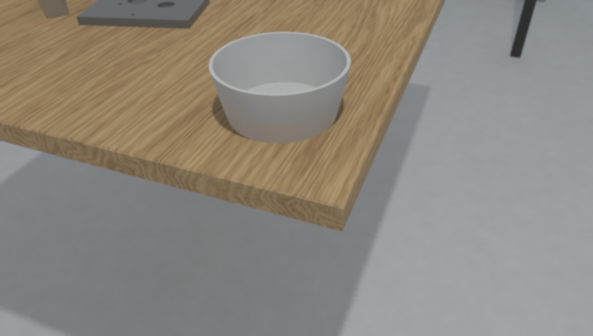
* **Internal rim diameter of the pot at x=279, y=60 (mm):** 132
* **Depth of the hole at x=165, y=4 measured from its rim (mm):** 6
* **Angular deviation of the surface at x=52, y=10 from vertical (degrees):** 0
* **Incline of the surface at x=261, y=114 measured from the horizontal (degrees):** 79
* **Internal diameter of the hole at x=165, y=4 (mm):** 26
